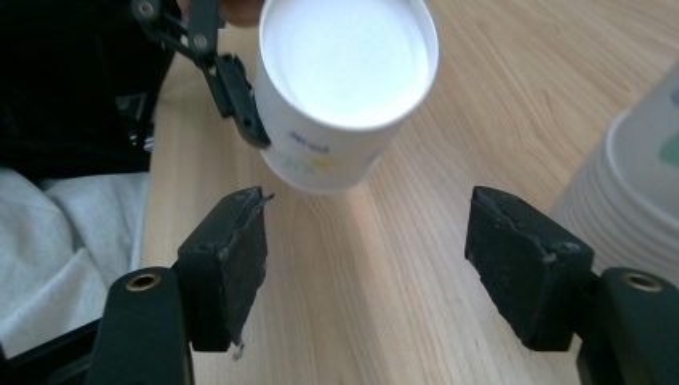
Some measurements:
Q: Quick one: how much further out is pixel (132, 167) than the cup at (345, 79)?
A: 0.23 m.
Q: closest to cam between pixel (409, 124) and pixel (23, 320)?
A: Pixel (23, 320).
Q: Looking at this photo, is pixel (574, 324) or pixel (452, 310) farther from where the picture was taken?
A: Pixel (452, 310).
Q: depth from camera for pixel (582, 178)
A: 0.15 m.
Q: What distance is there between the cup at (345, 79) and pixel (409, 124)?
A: 0.20 m.
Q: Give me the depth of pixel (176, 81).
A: 0.38 m.
